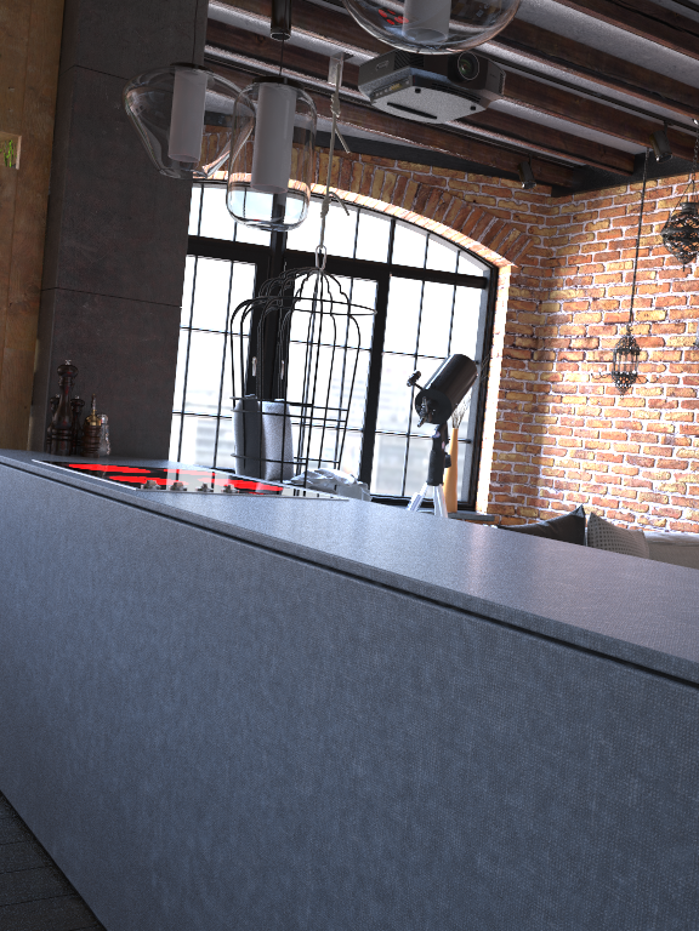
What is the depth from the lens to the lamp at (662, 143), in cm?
551.7
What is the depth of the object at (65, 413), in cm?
317.9
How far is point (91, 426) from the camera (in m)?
3.21
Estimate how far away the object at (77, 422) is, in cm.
328.7
